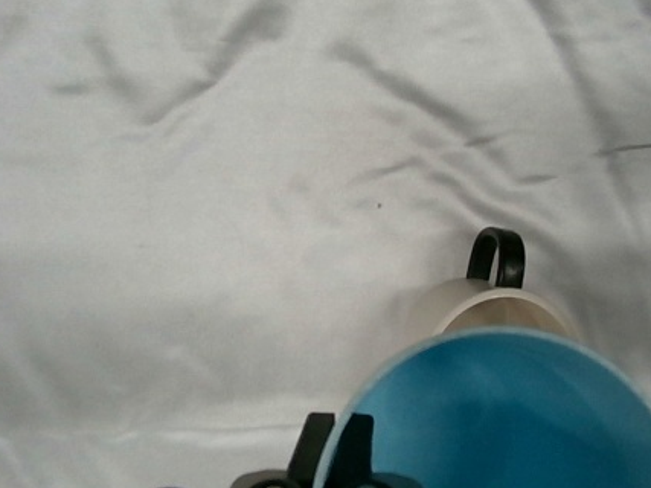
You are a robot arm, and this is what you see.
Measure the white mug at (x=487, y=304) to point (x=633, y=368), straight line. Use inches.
6.8 inches

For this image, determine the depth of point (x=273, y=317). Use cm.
40.2 centimetres

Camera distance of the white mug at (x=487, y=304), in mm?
328 millimetres

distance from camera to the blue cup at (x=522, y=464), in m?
0.177 metres

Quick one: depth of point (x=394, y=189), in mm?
399 millimetres

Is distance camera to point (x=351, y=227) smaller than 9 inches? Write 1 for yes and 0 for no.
0

